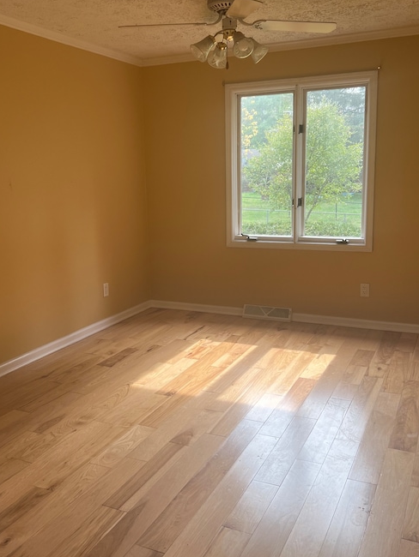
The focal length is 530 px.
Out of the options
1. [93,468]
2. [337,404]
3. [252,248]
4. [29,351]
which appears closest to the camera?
[93,468]

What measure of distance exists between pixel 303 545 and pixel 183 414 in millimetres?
1241

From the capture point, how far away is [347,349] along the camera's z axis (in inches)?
167

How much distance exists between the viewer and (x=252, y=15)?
3790 millimetres

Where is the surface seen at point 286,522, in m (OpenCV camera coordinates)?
(0.31, 1.00, 2.21)

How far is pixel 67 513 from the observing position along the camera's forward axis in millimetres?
2286

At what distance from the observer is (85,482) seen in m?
2.51

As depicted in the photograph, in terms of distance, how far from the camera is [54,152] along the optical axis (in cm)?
419

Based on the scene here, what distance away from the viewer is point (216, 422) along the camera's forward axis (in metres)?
3.08

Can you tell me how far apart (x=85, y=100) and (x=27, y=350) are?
2.13m

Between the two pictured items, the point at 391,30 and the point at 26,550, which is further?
the point at 391,30

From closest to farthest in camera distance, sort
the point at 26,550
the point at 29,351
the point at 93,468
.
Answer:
the point at 26,550, the point at 93,468, the point at 29,351

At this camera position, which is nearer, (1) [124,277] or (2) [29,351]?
(2) [29,351]

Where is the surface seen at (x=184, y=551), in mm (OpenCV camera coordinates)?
(-96, 1037, 2054)

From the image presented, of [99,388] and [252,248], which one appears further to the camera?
[252,248]

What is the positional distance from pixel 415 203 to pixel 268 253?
1.37m

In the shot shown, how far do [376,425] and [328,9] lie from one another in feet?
8.97

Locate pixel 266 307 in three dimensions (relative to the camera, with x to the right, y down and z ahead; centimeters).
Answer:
(55, 27, 515)

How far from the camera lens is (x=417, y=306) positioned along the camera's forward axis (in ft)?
15.0

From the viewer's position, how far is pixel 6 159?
374 centimetres

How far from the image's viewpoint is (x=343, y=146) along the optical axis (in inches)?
182

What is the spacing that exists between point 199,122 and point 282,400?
2.90 meters

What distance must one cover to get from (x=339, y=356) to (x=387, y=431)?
1.19 m
